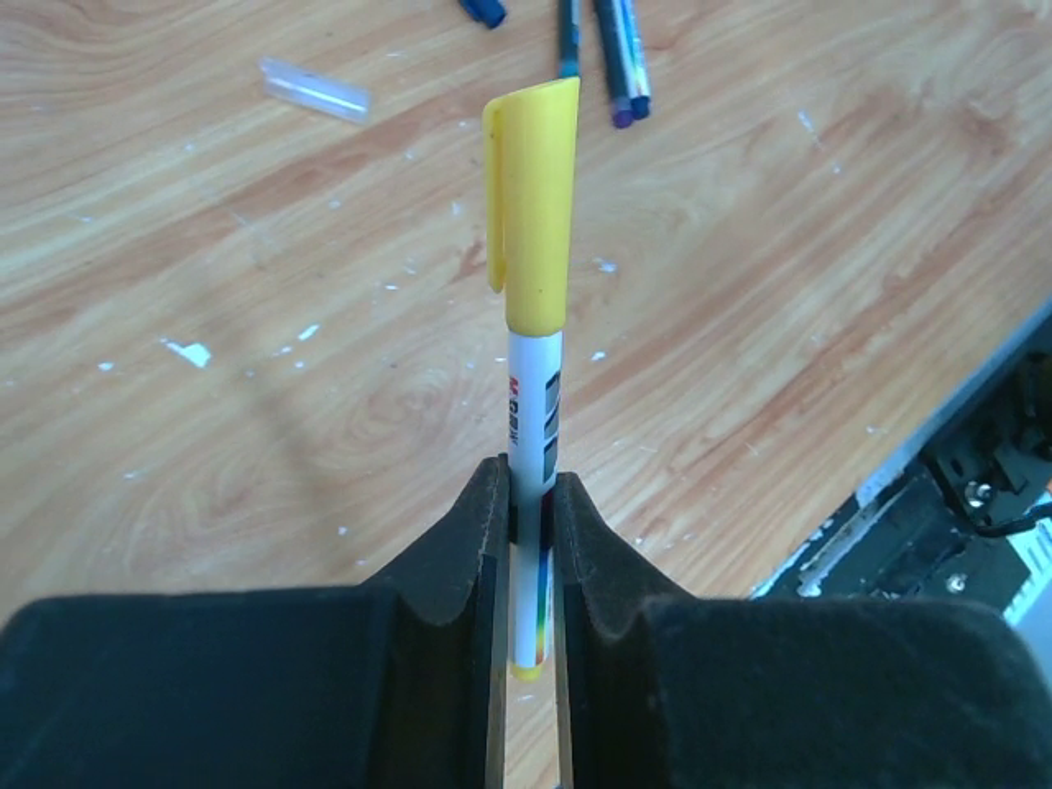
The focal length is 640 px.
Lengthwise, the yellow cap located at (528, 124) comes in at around 4.0 cm.
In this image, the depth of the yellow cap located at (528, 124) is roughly 9.5 cm.
